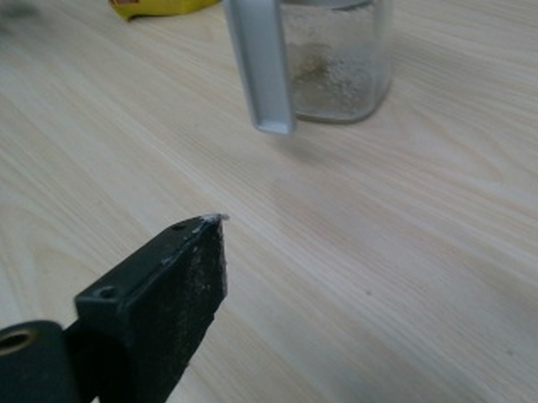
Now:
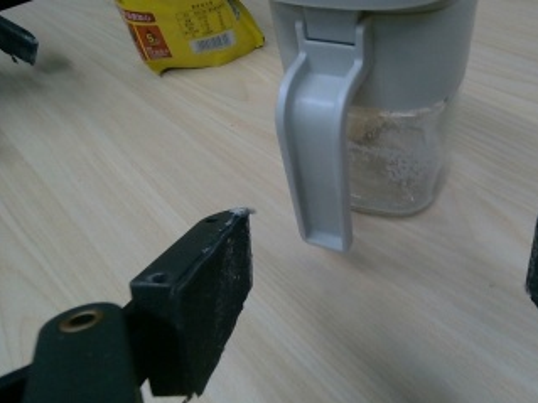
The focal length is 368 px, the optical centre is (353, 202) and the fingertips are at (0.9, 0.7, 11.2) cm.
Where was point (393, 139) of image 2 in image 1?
[329, 38]
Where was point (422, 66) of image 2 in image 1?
out of view
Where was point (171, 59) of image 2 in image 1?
[138, 5]
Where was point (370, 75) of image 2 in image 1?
out of view
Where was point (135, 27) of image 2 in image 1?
out of view
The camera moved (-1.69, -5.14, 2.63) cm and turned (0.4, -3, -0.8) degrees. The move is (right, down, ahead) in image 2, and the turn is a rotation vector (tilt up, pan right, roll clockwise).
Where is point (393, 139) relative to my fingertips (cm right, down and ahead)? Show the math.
Match in image 1: (329, 38)
Lens distortion: small
Without the rotation = (329, 38) rotated by (-0.4, 3, 0.8) degrees = (351, 41)
Disparity in y = 41 - 139 = -98 px
Pixels from centre = 41 - 202 = -161 px
Depth = (focal length * move down - pixels from centre * move ahead) / disparity = (368 * (-5.14) - (-161) * 2.63) / (-98) = (-1891.52 - (-423.43)) / (-98) = -1468.09 / (-98) = 15.0 cm
Right of the camera = (x - centre x) * depth / focal length = (393 - 353) * 15.0 / 368 = 1.6 cm
Down from the camera = (y - centre y) * depth / focal length = (139 - 202) * 15.0 / 368 = -2.6 cm
From the fingertips = (right, down, depth) - fingertips = (1.6, -2.6, 15.0) - (0.9, 0.7, 11.2) = (0.7, -3.3, 3.8) cm
If I closed now, would that point be between the fingertips? no
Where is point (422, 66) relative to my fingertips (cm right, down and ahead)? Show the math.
Match in image 1: out of view, so can't triangulate
Depth by eye: about 12.6 cm
Right of the camera = (x - centre x) * depth / focal length = (422 - 353) * 12.6 / 368 = 2.4 cm
Down from the camera = (y - centre y) * depth / focal length = (66 - 202) * 12.6 / 368 = -4.7 cm
From the fingertips = (right, down, depth) - fingertips = (2.4, -4.7, 12.6) - (0.9, 0.7, 11.2) = (1.5, -5.4, 1.4) cm
If I closed now, would that point be between the fingertips? no
